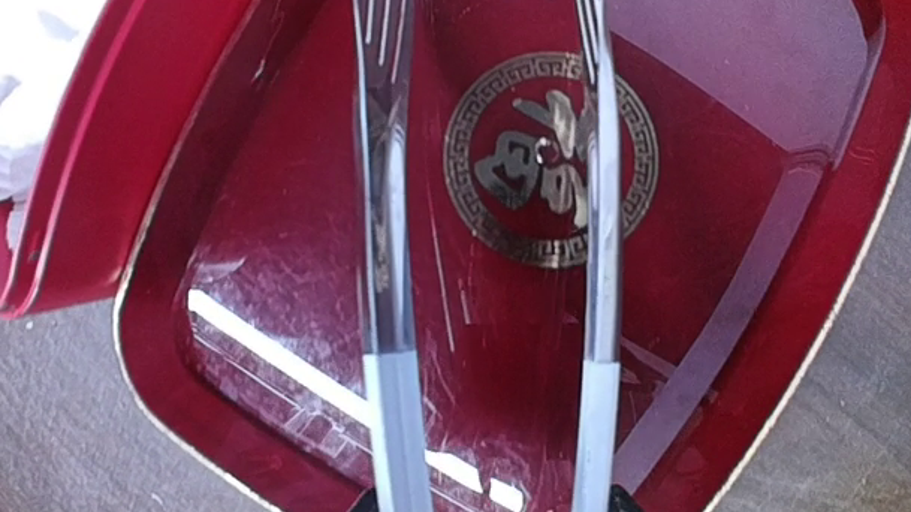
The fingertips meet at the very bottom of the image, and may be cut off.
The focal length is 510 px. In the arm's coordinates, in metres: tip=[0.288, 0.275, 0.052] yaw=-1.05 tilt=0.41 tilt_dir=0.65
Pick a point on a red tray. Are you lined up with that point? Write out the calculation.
Red tray: pixel (772, 9)
Going straight down, the gripper lands at: (502, 438)
Error right in the image ~ 0.082 m
Error up in the image ~ 0.120 m
Image right, in the arm's axes = (cos(yaw), sin(yaw)) = (cos(-1.05), sin(-1.05)) = (0.498, -0.867)
Image up, in the arm's axes = (-sin(yaw), cos(yaw)) = (0.867, 0.498)
Move = error right * image right + error up * image up = 0.082 * (0.498, -0.867) + 0.120 * (0.867, 0.498) = (0.145, -0.011) m
New position = tip + move = (0.288, 0.275) + (0.145, -0.011) = (0.433, 0.264) m
Length of the move = sqrt(0.145**2 + (-0.011)**2) = 0.145 m
Lined up (within 0.02 m)? 0.145 >= 0.02, so no
